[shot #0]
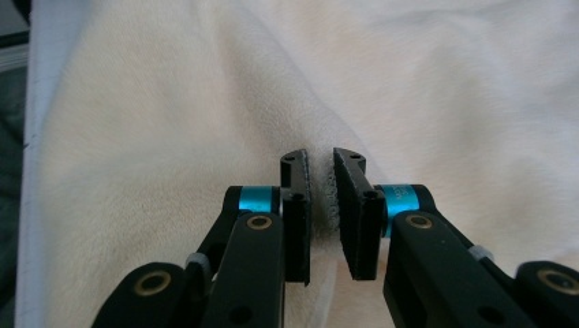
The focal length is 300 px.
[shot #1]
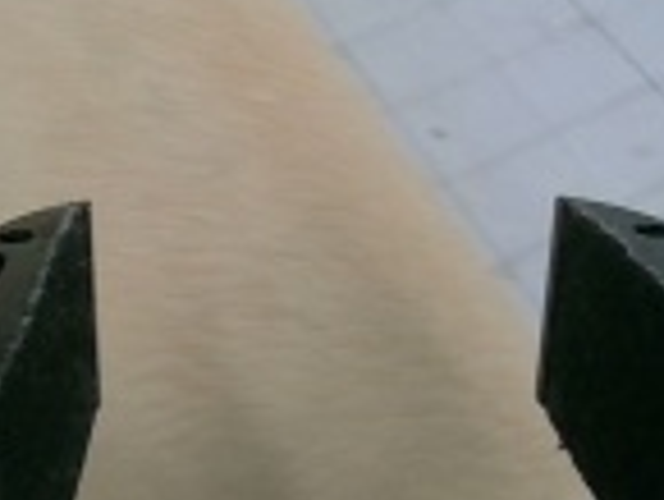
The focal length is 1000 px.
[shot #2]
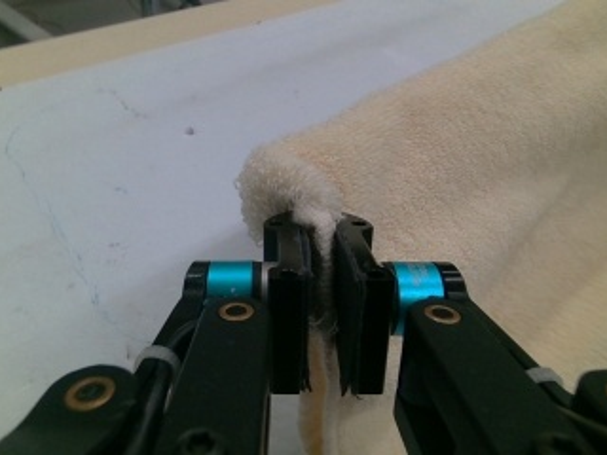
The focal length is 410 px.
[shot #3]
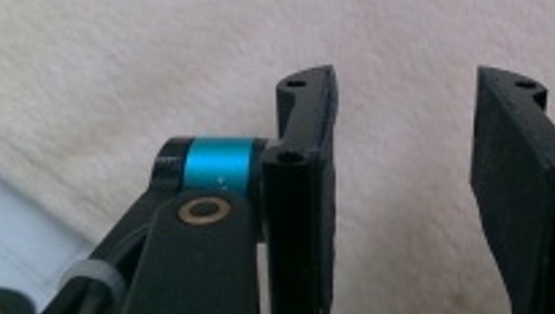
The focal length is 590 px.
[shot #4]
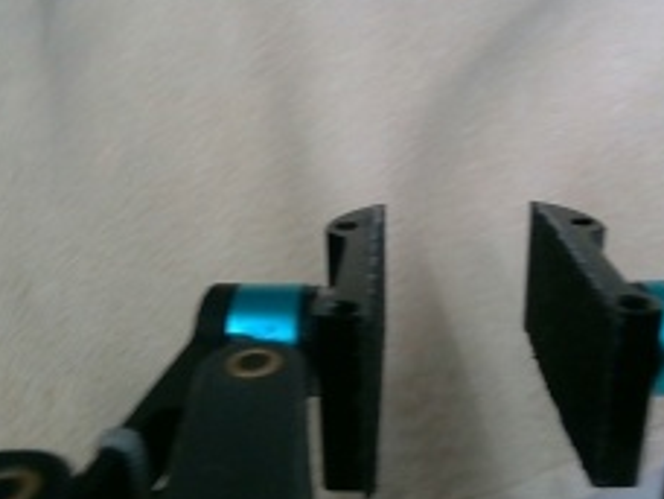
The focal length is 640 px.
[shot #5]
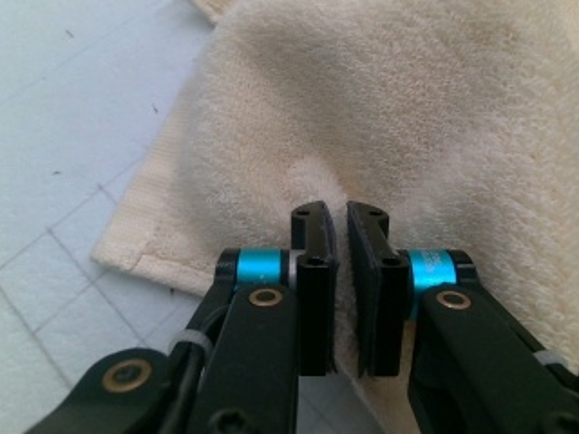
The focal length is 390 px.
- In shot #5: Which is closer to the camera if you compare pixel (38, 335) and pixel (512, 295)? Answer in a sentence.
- Pixel (512, 295) is nearer the lens.
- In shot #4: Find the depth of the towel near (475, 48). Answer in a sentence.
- It's about 159 mm away.
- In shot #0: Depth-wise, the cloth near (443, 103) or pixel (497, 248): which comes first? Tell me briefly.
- Going with pixel (497, 248).
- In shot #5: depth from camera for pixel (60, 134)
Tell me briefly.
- About 138 mm from the camera.
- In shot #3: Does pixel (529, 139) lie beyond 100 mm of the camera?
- No
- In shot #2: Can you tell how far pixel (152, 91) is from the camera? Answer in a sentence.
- Pixel (152, 91) sits about 261 mm away.
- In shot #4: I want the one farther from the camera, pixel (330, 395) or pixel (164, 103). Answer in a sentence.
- Pixel (164, 103) is farther.
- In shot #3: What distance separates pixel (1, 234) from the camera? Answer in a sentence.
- I'd estimate 135 mm.
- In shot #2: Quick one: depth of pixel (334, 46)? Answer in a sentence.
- The depth is 334 mm.
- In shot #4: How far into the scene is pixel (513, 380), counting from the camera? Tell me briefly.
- 119 mm, roughly.
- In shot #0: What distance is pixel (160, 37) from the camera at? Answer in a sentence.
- I'd estimate 189 mm.
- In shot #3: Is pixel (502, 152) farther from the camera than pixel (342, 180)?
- No
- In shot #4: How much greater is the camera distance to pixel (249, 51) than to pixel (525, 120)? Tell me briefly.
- About 25 mm.
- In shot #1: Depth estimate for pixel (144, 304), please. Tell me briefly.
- Somewhere near 172 mm.
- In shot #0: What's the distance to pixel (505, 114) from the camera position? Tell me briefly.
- Somewhere near 194 mm.
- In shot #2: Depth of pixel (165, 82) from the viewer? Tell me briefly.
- Roughly 269 mm.
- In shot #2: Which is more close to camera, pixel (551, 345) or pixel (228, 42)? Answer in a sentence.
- Pixel (551, 345) is nearer.
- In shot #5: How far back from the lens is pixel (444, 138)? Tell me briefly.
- 96 mm or so.
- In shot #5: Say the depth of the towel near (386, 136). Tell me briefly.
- Maybe 102 mm.
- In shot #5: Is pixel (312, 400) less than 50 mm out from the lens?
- No
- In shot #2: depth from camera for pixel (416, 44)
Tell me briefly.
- 357 mm from the camera.
